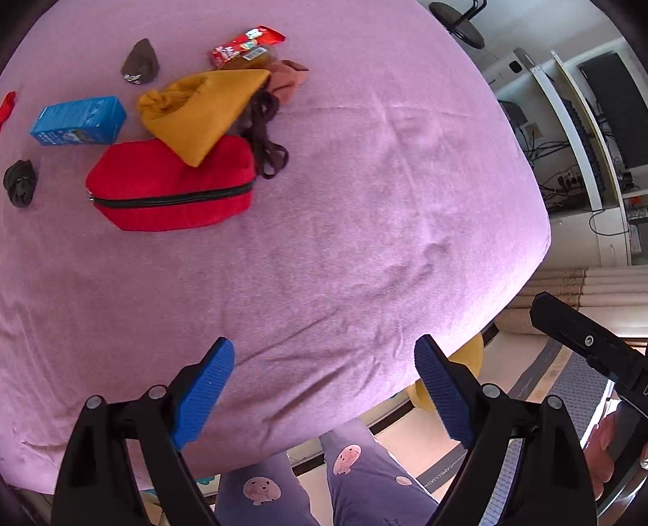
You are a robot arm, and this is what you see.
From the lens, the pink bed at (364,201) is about 28.1cm away.
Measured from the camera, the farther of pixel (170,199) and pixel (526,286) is pixel (526,286).
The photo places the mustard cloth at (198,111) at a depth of 17.5cm.
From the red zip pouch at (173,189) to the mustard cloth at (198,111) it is 7.5cm.
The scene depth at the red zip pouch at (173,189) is 19.9cm.
